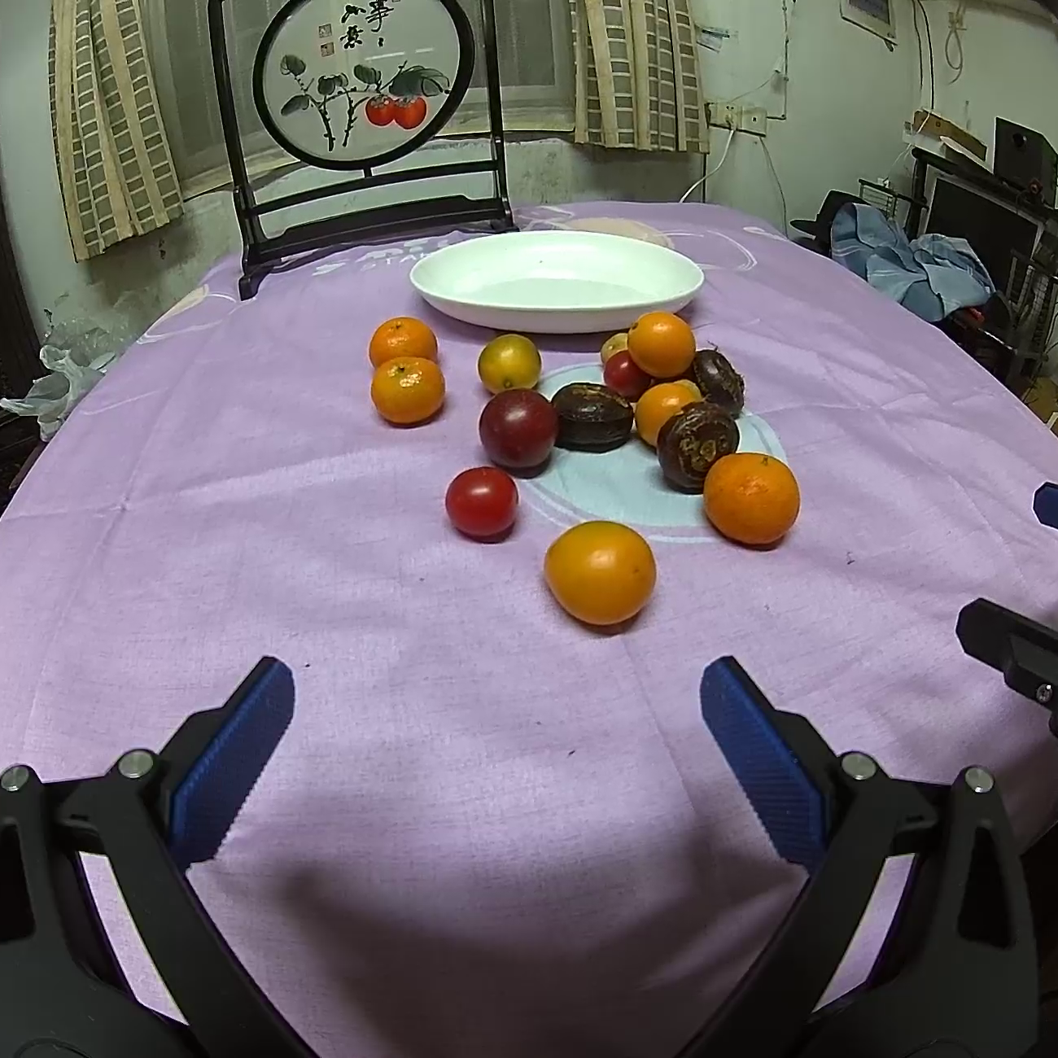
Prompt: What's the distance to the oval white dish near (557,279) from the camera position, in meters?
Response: 0.442m

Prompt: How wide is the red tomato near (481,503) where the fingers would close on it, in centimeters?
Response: 3.1cm

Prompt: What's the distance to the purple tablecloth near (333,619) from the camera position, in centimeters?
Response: 18.9cm

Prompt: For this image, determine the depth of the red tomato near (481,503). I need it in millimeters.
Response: 204mm

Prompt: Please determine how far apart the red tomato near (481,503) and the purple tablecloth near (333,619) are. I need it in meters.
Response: 0.076m

